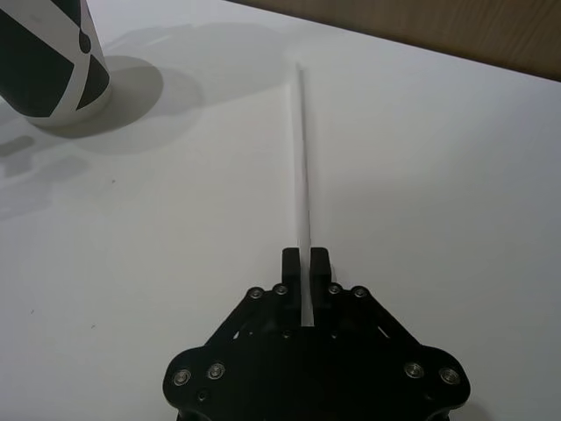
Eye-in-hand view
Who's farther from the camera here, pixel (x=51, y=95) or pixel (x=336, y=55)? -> pixel (x=336, y=55)
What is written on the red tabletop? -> The tabletop is white, and no writing is visible on it.
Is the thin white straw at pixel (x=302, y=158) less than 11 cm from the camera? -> Nope
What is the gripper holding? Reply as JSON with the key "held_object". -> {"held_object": "thin white stick or straw"}
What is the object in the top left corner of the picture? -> A dark green and white cup
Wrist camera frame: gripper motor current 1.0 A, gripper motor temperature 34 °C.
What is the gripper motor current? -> 1.0 A
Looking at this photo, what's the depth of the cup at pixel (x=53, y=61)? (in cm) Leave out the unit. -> 19.4
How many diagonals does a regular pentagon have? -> A regular pentagon has five diagonals.
